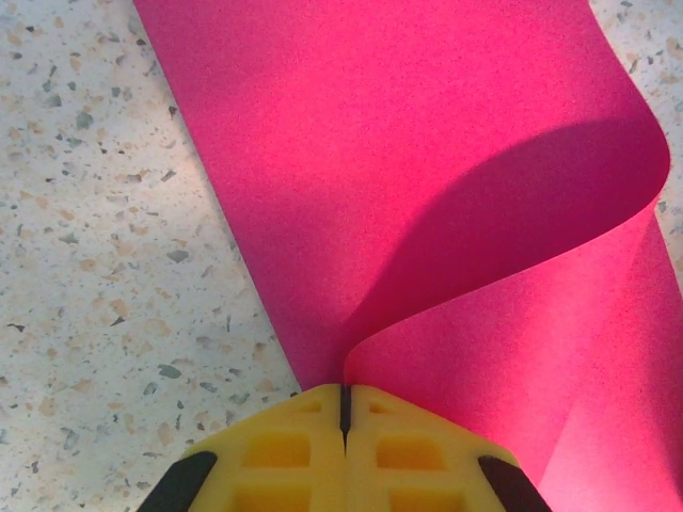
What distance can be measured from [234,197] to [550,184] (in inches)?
2.85

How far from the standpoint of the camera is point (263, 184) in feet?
0.298

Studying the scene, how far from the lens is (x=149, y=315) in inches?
3.65

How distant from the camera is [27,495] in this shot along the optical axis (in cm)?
9.4

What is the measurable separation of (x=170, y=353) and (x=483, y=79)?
9.4 cm

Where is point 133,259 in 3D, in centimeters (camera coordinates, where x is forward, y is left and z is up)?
(9.2, 4.6, -0.1)

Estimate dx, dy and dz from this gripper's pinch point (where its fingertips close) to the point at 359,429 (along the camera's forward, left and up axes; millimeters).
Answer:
(-24, -2, 5)

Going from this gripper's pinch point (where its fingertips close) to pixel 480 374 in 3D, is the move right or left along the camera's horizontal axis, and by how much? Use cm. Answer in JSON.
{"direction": "right", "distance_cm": 3.1}

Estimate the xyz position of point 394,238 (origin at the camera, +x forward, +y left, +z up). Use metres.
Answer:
(0.094, -0.012, 0.004)

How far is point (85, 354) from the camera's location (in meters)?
0.092

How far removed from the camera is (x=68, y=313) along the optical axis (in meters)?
0.091

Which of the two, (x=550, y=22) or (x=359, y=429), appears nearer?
(x=359, y=429)

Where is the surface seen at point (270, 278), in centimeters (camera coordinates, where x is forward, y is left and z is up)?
(9.2, 1.6, -0.5)

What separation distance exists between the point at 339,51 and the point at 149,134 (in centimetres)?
4.5

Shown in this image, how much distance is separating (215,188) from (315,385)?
5.0 cm

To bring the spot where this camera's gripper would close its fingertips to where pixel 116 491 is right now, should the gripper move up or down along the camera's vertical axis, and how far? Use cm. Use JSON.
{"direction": "down", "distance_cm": 2.0}

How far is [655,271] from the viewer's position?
10.0 cm

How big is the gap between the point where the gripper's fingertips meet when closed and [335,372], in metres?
0.008

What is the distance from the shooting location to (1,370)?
0.091 metres

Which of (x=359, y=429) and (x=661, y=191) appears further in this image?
(x=661, y=191)

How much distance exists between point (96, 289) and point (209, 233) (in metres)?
0.028

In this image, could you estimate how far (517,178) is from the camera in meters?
0.096

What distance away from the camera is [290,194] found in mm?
91
